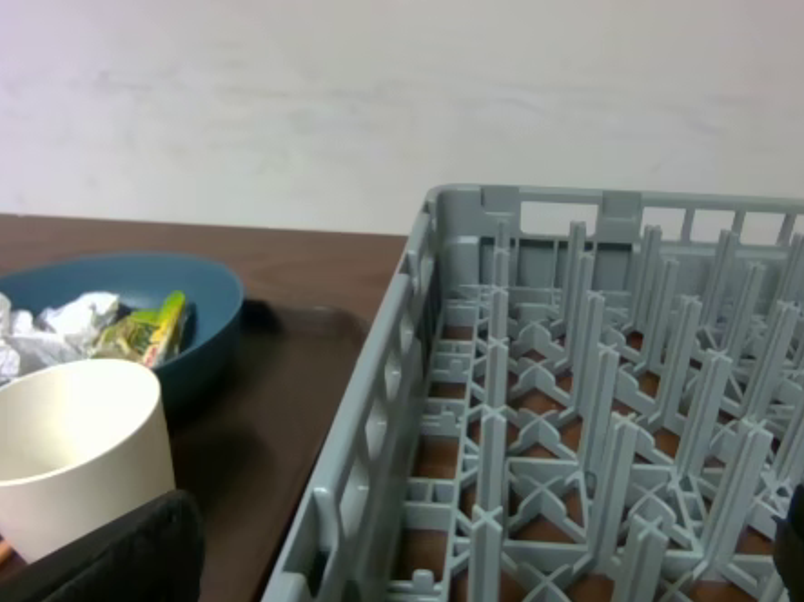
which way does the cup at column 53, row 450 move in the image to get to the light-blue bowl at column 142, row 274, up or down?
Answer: up
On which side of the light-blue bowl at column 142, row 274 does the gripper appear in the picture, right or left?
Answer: right
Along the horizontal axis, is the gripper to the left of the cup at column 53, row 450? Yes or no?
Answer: no
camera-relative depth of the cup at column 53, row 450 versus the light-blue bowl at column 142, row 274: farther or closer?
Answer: closer
